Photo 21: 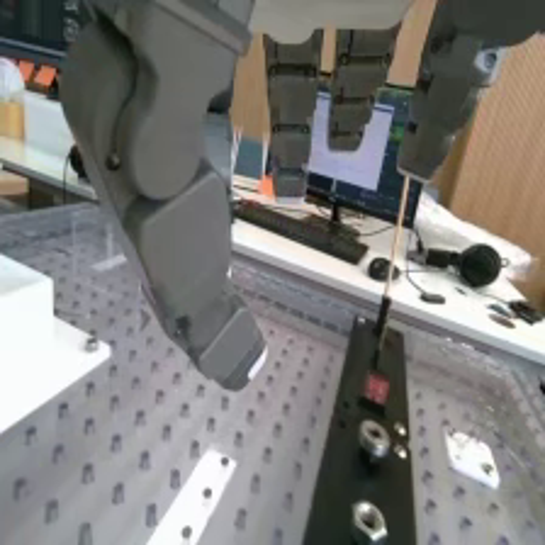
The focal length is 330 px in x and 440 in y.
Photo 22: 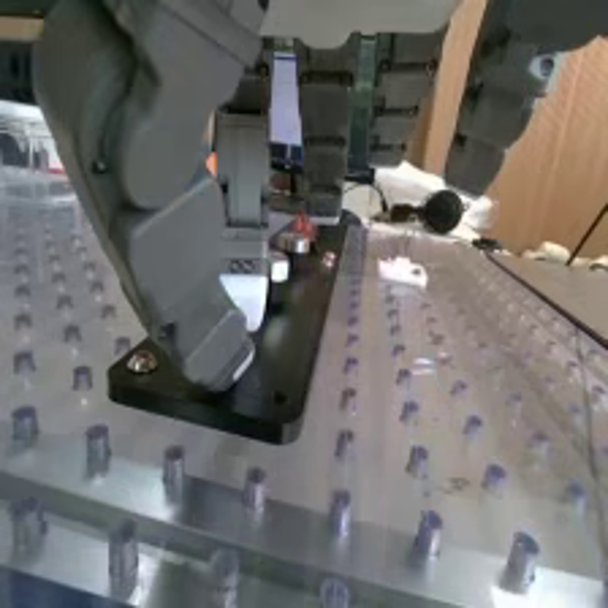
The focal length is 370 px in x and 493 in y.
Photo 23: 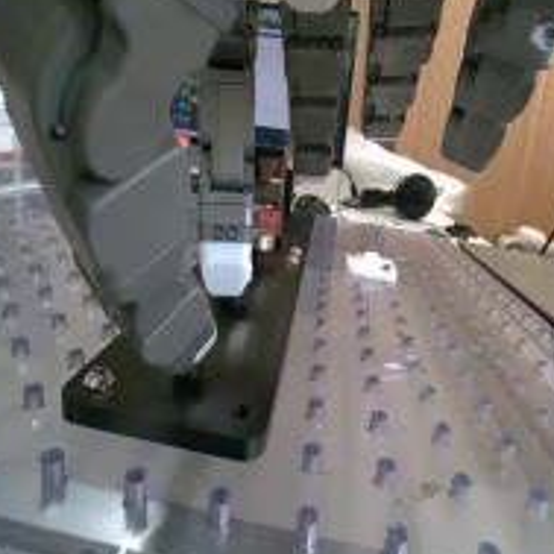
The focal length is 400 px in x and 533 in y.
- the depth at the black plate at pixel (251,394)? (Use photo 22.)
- 12.9 cm from the camera.
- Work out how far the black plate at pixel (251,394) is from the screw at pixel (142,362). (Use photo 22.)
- That's roughly 4.2 cm.
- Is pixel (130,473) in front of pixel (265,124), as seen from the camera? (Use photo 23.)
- yes
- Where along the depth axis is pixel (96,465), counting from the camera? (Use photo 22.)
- I'd estimate 10.4 cm.
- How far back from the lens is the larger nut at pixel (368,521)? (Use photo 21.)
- Around 20.1 cm.
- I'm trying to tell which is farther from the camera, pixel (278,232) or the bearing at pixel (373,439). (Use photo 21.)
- Pixel (278,232) is further.
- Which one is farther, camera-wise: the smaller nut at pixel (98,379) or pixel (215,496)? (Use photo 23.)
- My answer is the smaller nut at pixel (98,379).
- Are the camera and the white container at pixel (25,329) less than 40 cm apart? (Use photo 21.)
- yes
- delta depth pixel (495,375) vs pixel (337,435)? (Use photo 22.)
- My estimate is 5.5 cm.
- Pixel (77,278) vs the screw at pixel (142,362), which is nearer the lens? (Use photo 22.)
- The screw at pixel (142,362) is closer to the camera.
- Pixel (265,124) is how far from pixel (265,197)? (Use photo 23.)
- 25.9 cm
